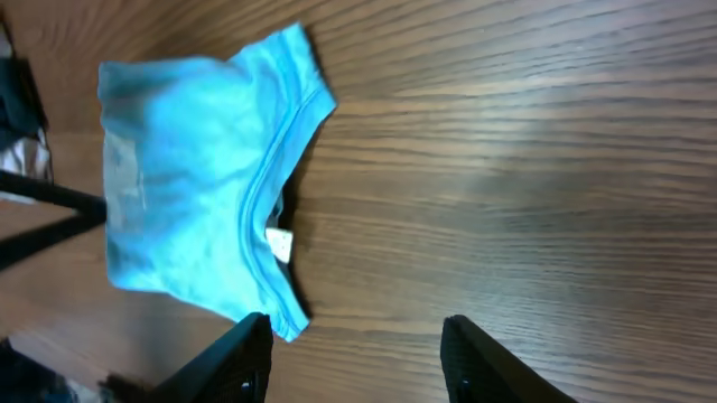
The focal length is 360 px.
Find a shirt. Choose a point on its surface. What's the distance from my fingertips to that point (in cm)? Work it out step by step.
Where the fingertips would meet: pixel (354, 333), depth: about 9.5 cm
Shirt: pixel (192, 178), depth: about 29.0 cm
Forward = object depth - fingertip depth = 29.0 - 9.5 = 19.5 cm
Right of the fingertips: about -13.0 cm
Down from the fingertips: about -5.2 cm
Total distance = sqrt(forward^2 + right^2 + down^2) = sqrt(19.5^2 + (-13.0)^2 + (-5.2)^2) = 24.0 cm
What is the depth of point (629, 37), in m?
0.174
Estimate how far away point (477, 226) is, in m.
0.232
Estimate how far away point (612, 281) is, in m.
0.202
